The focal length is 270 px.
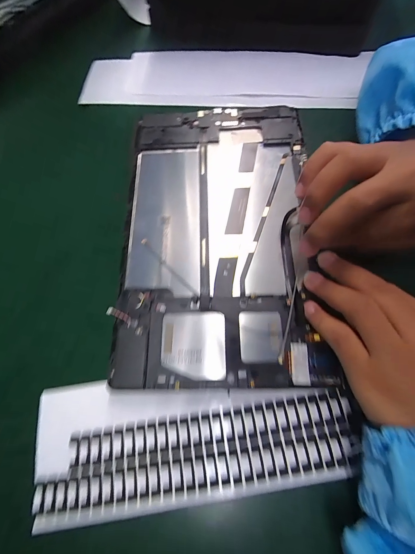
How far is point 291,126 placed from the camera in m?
0.240

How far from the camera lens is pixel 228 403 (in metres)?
0.177

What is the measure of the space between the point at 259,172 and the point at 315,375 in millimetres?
163

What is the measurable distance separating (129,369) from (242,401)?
76mm

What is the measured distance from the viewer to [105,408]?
18.0 cm

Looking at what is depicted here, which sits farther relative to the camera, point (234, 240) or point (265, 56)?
point (265, 56)

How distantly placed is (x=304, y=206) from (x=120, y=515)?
0.214 metres

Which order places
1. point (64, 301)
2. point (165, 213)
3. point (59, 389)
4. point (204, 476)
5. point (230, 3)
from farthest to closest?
point (64, 301) → point (230, 3) → point (165, 213) → point (59, 389) → point (204, 476)

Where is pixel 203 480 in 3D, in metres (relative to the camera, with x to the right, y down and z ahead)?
(-0.002, 0.121, 0.161)

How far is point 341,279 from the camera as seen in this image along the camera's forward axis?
0.169 meters

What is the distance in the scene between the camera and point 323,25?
0.966 ft

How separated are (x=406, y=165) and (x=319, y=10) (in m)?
0.254

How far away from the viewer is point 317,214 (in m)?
0.163

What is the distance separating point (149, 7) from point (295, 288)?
363mm

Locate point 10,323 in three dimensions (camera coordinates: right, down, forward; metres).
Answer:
(-0.402, 0.095, 0.549)

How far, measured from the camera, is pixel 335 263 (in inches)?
7.05

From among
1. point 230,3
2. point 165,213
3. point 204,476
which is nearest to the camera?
point 204,476

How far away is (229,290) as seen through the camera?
0.621 ft

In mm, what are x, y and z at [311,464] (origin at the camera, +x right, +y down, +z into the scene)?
(63, 112, 162)

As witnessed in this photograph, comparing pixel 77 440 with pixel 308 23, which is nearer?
pixel 77 440

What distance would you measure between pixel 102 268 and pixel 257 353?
1.724 ft

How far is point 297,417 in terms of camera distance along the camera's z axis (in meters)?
0.172

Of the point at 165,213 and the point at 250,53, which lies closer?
the point at 165,213
